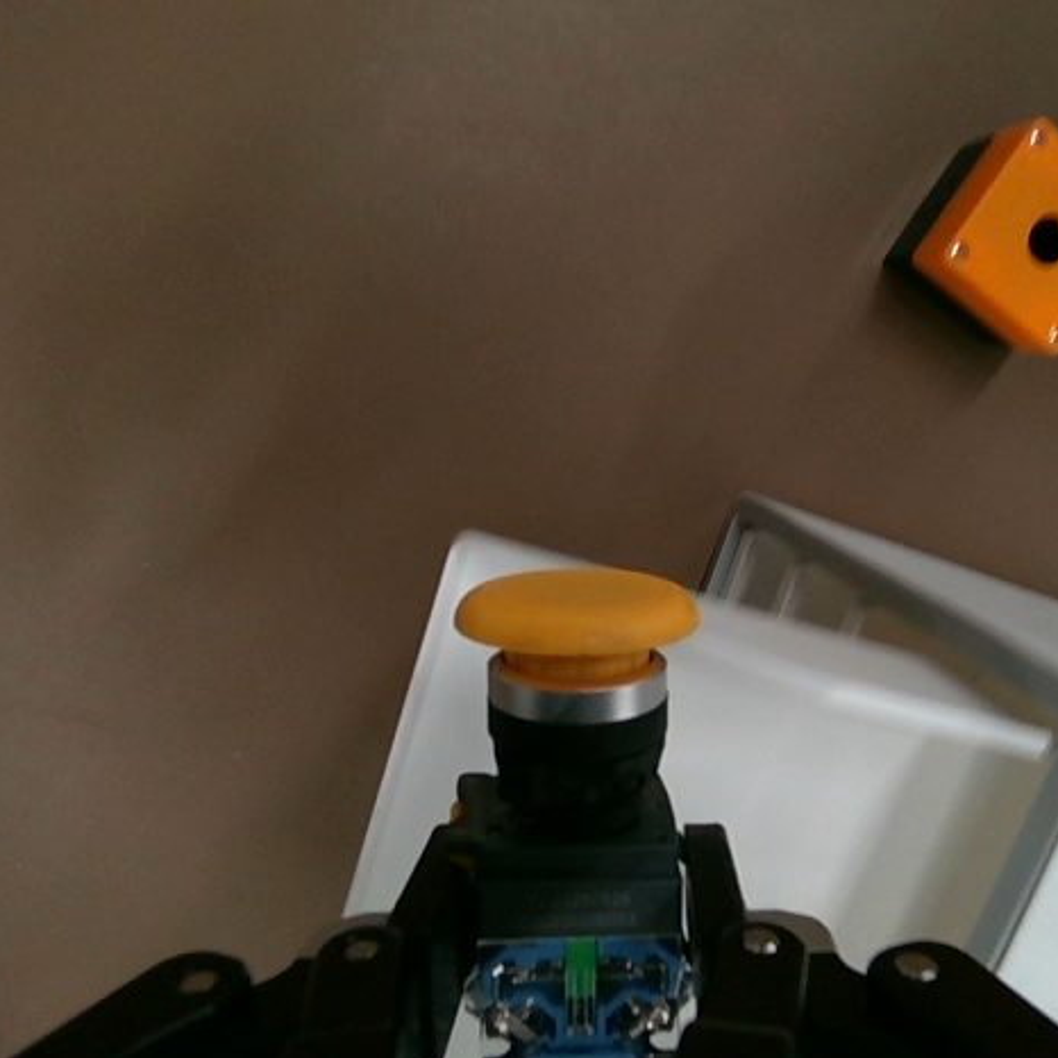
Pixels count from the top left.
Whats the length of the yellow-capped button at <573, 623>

0.035 metres

